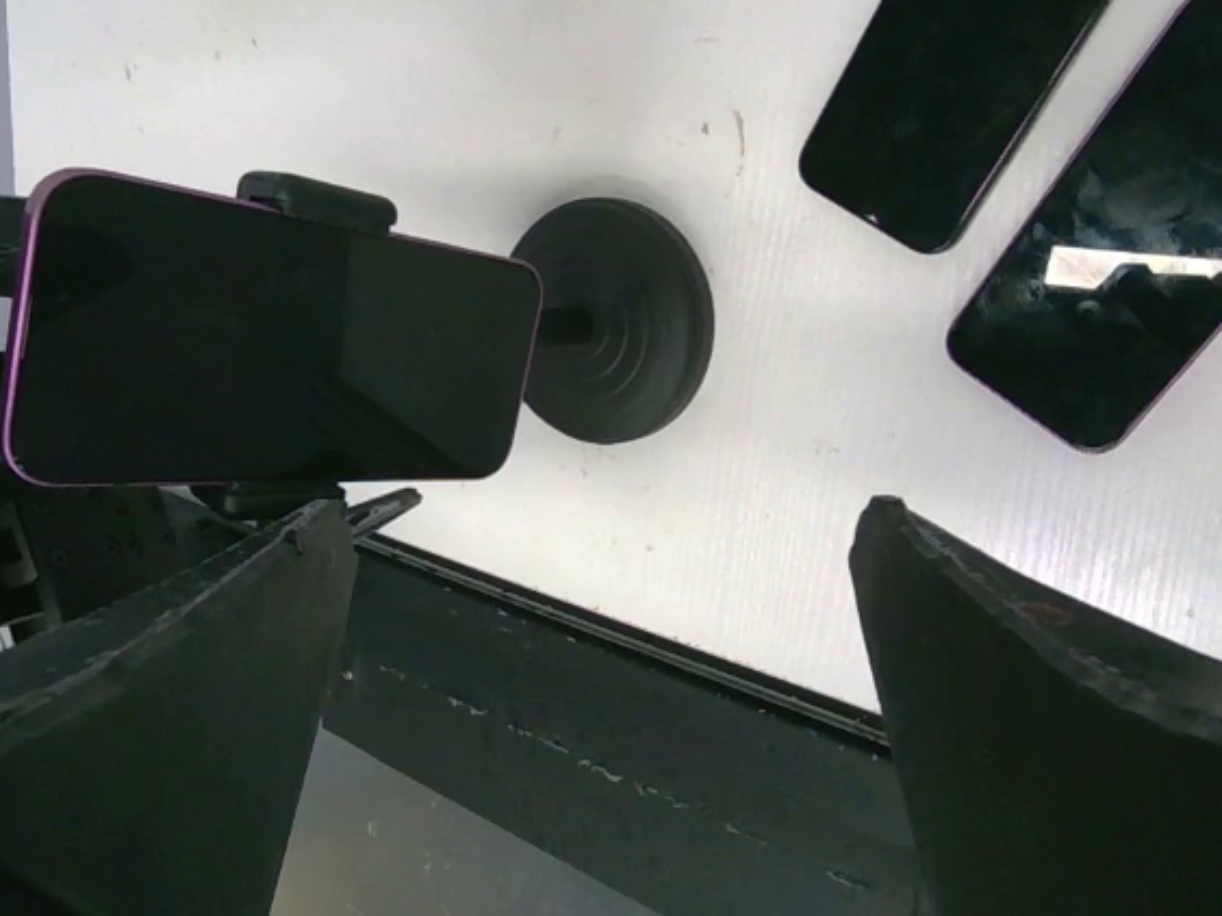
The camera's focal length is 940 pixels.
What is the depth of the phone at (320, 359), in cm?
25.6
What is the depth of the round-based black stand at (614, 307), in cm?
42.1
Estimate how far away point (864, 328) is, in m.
0.371
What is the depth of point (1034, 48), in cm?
32.0
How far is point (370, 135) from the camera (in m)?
0.505
